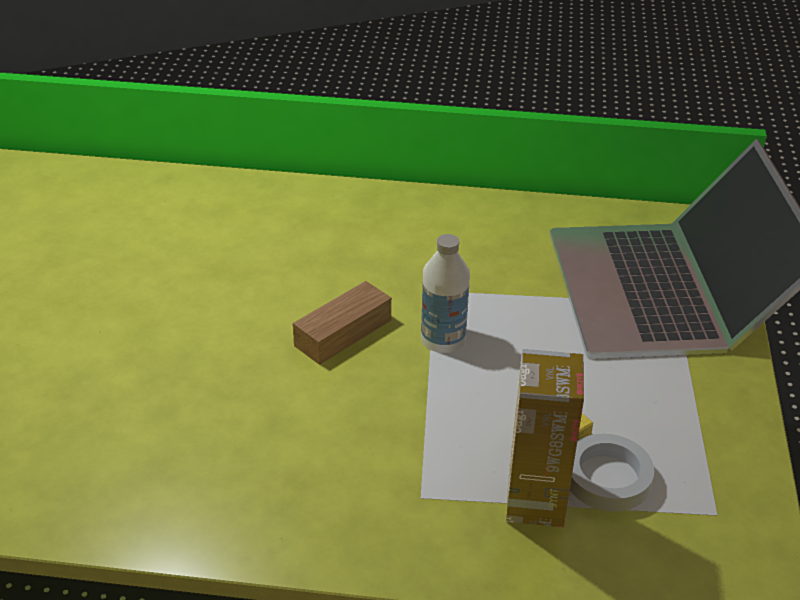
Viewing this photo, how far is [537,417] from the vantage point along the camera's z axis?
127.5cm

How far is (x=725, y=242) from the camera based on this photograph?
5.664 feet

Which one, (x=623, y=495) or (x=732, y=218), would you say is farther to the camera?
(x=732, y=218)

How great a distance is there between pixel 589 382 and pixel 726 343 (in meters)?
0.214

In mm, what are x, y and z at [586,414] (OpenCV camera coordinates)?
(248, 152, 1534)

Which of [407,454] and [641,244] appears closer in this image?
[407,454]

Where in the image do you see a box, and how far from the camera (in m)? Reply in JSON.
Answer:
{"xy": [545, 436], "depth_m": 1.292}

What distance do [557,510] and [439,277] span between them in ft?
1.180

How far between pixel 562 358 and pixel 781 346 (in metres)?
1.588

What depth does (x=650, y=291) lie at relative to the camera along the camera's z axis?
1.719 meters

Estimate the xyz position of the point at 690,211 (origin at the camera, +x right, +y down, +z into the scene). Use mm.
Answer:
(461, -140, 1831)

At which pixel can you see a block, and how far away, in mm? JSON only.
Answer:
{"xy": [342, 322], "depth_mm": 1609}

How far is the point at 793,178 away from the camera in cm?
327.9

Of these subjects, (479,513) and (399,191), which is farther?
(399,191)

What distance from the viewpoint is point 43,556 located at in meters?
1.342

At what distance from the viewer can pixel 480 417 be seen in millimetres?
1527

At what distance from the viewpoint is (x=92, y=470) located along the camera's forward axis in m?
1.446

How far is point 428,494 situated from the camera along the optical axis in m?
1.422

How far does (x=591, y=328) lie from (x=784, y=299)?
265 millimetres
